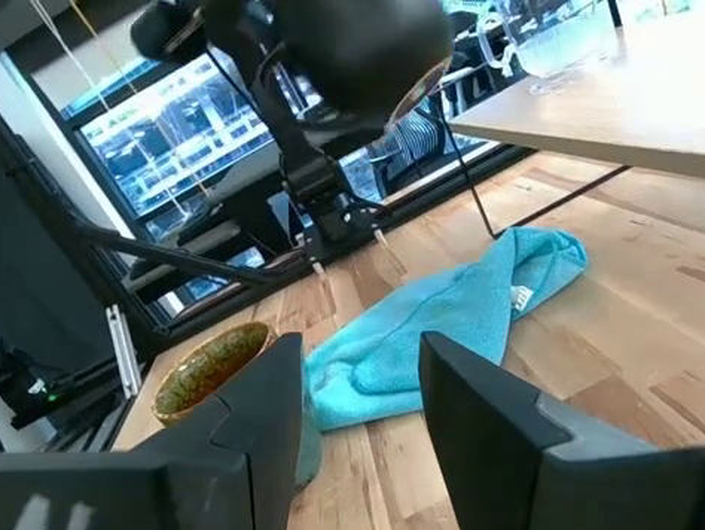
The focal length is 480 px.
If every pixel's x is replaced by the image width minus x, which side of the green-lined dark mug located at x=220, y=356 does the cup located at x=561, y=34 land on, left or right?
Options: left | right
=> left
Where, left or right, would the cup located at x=561, y=34 be in a top-bottom flipped copy of the picture?
Options: left | right
=> right
Would pulling the green-lined dark mug located at x=220, y=356 to the left bring it closer to the centre of the photo?
Options: yes | no
=> no
If detections are sorted by top-left-origin y in ascending order, which comes first, the cup located at x=561, y=34 or the green-lined dark mug located at x=220, y=356?
Options: the cup | the green-lined dark mug
=> the cup
